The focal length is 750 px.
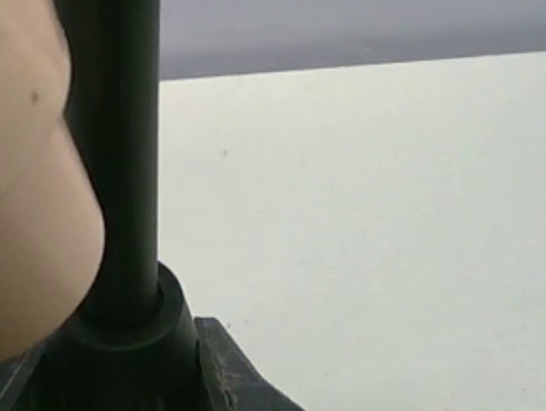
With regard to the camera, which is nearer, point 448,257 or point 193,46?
point 448,257

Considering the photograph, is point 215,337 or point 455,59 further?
point 455,59

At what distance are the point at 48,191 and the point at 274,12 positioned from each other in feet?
1.082

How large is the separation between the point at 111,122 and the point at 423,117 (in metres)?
0.328

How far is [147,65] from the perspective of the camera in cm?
8.4

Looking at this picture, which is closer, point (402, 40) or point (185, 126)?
point (185, 126)

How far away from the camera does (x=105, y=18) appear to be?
0.077 m

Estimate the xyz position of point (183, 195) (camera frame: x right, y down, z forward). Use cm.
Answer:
(-4.1, -0.5, 33.8)

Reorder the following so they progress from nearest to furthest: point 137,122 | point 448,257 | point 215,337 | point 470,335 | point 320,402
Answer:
1. point 137,122
2. point 215,337
3. point 320,402
4. point 470,335
5. point 448,257

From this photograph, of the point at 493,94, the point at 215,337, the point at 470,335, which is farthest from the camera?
the point at 493,94

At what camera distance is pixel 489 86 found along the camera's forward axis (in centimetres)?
42.3

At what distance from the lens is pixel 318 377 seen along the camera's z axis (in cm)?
28.8

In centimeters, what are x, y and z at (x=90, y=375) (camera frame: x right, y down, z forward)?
(-2.7, 2.5, 10.6)

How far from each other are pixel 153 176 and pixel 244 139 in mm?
274

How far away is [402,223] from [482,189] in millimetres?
49

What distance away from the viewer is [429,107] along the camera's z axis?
40.5 centimetres

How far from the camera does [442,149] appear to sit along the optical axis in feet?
1.263

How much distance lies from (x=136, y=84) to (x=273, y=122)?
11.65 inches

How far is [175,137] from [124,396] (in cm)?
26.2

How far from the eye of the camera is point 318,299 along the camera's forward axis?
1.026ft

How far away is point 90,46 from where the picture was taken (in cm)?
7.9

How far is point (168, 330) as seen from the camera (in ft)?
0.352

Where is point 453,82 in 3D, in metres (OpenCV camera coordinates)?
(0.094, -0.065, 0.421)
